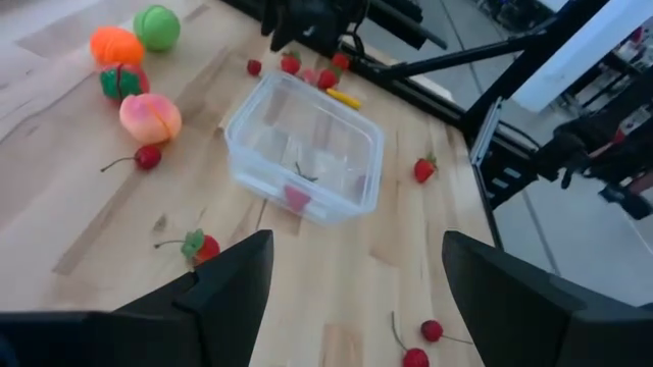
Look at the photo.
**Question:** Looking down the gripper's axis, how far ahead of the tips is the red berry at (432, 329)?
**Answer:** I'd say 0.18 m.

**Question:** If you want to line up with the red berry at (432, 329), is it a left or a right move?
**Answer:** Right, as far as I can tell.

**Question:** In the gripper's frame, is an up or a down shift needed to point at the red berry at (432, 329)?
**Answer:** Shift down.

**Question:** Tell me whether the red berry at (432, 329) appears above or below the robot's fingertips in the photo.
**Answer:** The red berry at (432, 329) appears below the robot's fingertips in the photo.

